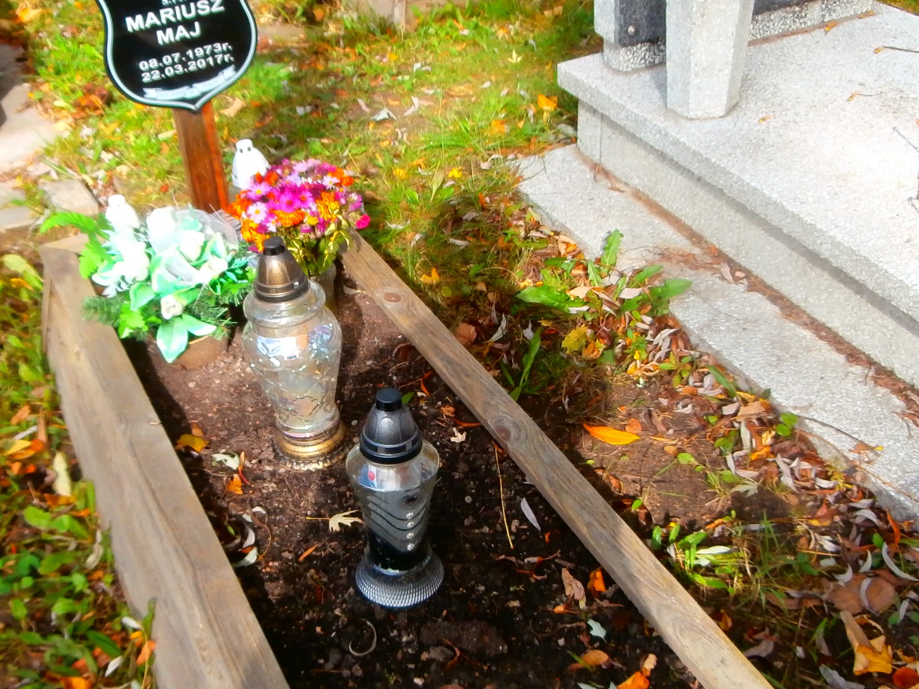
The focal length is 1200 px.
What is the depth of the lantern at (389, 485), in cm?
167.0
